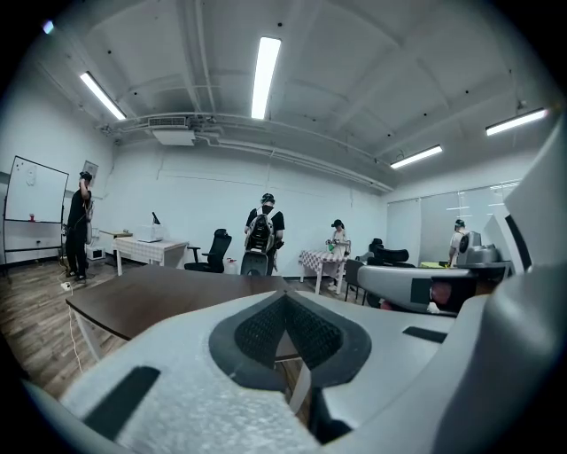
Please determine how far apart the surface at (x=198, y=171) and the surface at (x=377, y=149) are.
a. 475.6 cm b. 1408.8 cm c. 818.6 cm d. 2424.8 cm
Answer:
a
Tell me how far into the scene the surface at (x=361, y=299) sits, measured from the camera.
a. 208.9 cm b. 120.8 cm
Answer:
a
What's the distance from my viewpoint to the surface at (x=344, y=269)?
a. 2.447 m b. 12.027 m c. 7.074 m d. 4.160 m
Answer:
a
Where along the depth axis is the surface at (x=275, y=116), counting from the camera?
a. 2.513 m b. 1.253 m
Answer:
a
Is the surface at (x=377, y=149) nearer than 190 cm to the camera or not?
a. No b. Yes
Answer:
a
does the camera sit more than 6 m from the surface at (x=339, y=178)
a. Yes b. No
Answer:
b
